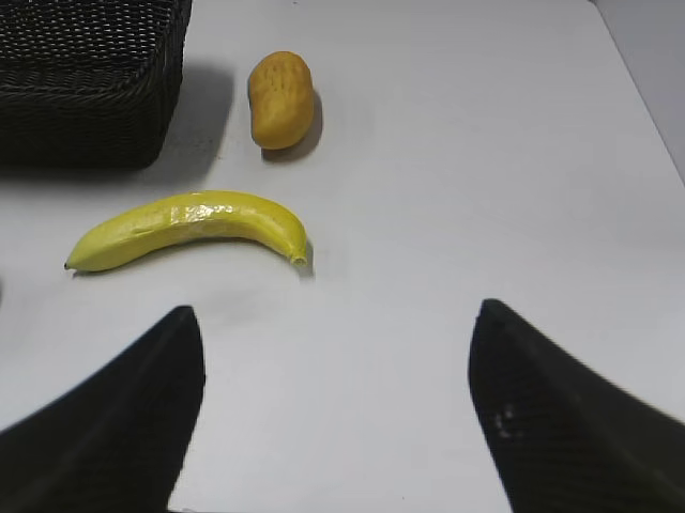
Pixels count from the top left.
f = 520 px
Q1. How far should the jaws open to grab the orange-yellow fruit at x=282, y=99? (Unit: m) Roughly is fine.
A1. Maybe 0.06 m.

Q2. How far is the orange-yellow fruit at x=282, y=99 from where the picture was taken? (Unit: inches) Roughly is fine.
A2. That's 19 in.

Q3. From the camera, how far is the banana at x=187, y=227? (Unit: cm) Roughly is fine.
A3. Depth: 41 cm.

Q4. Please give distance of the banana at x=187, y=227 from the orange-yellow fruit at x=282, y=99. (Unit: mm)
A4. About 149 mm, straight-line.

